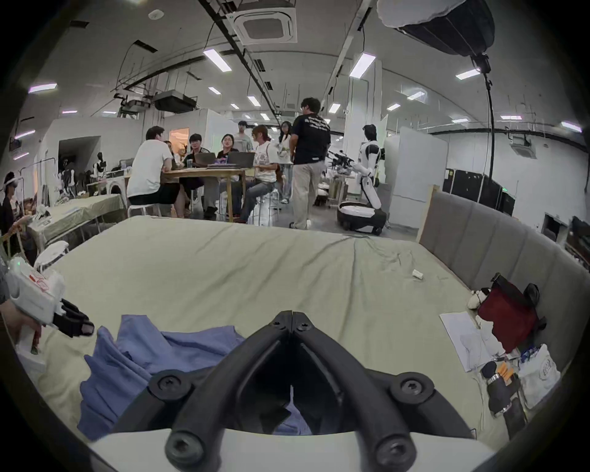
Point (316, 214) is at a depth of 3.0m.
Comparing point (162, 325) with point (206, 203), the object at greater depth is point (206, 203).
In camera coordinates, point (387, 296) has a depth of 0.5m.
From where the picture was taken, point (419, 205) is about 2.5m away.
Point (423, 197) sits 2.4m from the camera.
The distance between the camera and point (260, 236) comes out to 0.8m.
Straight-line distance, point (206, 203) to point (423, 197): 3.5m.
Measured point to point, point (419, 205) and point (162, 325) are 3.4m apart.
